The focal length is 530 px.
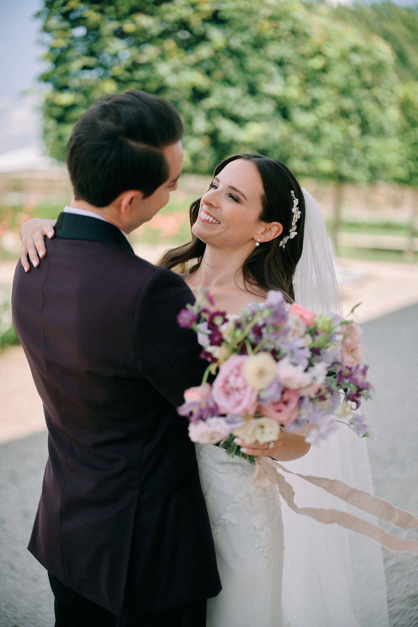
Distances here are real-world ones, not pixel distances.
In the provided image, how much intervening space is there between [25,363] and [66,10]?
447 cm

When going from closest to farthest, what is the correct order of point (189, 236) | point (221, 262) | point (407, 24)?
point (221, 262), point (189, 236), point (407, 24)

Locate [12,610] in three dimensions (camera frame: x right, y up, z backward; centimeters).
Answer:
(-117, -176, -316)

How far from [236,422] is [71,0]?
6708 mm

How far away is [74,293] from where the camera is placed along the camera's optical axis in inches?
54.2

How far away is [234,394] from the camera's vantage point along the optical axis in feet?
4.16

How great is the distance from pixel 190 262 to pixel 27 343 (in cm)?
162

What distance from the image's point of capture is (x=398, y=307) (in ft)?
33.1

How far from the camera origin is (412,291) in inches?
449

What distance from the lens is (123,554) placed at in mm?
1558

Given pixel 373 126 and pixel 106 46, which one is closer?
pixel 106 46

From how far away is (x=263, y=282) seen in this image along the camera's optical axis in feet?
8.56

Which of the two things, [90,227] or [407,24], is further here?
[407,24]

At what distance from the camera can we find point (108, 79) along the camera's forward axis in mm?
6926

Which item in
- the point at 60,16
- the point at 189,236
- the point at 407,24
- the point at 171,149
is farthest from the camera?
the point at 407,24

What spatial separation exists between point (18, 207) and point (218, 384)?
8.21m

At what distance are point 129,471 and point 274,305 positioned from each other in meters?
0.66

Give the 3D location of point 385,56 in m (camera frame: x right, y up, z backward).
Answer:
(3.79, 5.53, -11.47)

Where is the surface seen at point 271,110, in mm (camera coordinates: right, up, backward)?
(1049, 3417, -8977)

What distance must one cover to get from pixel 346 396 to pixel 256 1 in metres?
8.68

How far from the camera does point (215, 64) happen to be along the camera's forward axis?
7.97m

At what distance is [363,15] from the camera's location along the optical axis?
15.7m

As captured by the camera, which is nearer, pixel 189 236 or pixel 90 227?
pixel 90 227
